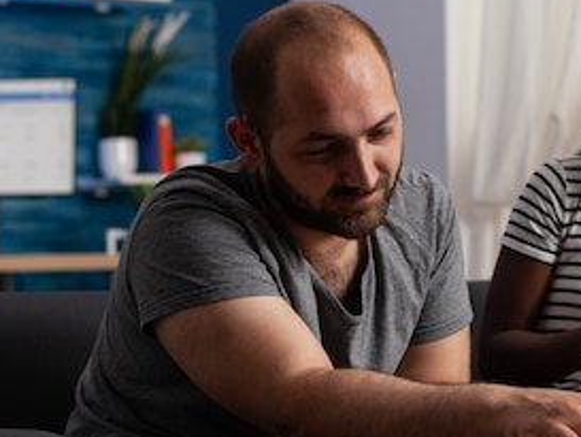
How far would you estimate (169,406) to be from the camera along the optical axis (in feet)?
6.65

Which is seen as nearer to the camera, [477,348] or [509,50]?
[477,348]

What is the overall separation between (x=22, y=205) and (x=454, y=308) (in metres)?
3.43

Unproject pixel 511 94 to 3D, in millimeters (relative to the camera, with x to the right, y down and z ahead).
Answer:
(595, -333, 5025)

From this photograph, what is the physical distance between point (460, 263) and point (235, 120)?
36 centimetres

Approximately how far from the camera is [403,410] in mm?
1751

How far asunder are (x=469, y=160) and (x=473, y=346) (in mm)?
2473

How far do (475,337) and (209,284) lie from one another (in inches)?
38.4

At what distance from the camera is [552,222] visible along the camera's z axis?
248cm

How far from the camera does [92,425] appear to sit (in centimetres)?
213

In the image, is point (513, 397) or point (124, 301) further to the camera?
point (124, 301)

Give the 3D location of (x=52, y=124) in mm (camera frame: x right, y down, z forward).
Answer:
(-669, -263, 5336)

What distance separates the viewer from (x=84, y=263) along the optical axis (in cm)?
504

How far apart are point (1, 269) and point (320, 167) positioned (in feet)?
9.89

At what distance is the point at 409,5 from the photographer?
18.0 ft

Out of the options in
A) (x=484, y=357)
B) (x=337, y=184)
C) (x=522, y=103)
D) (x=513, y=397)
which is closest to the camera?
(x=513, y=397)

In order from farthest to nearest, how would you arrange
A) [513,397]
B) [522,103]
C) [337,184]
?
[522,103], [337,184], [513,397]

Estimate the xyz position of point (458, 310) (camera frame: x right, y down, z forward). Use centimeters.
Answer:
(20, 11, 223)

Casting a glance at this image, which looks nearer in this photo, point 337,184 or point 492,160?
point 337,184

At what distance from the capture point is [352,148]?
1.95 m

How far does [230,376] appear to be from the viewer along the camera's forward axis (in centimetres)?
187

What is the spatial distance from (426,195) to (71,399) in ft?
1.94

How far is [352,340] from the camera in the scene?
2.06m
